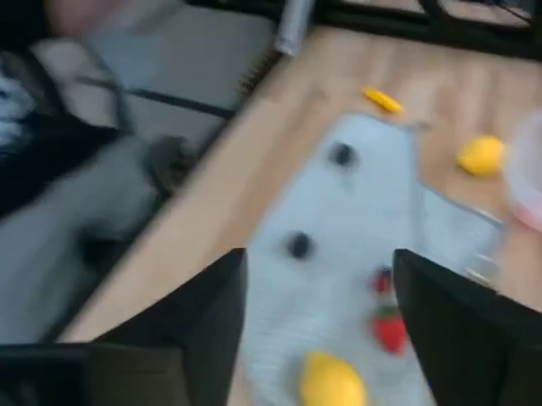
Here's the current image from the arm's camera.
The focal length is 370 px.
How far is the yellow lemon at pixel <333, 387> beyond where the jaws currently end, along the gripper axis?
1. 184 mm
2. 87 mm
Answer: 2.
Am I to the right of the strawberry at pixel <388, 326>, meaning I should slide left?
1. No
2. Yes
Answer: 1.
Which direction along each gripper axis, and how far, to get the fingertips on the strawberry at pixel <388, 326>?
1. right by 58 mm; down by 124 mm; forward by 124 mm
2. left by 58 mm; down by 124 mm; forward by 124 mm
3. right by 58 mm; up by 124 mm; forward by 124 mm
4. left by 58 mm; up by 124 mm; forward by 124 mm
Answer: 1.
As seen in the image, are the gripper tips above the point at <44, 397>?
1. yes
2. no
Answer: 1.
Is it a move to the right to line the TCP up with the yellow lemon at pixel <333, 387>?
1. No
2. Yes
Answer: 2.
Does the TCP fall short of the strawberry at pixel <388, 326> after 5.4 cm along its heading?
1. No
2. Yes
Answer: 2.
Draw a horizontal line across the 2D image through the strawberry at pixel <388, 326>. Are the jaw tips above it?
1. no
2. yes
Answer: 2.
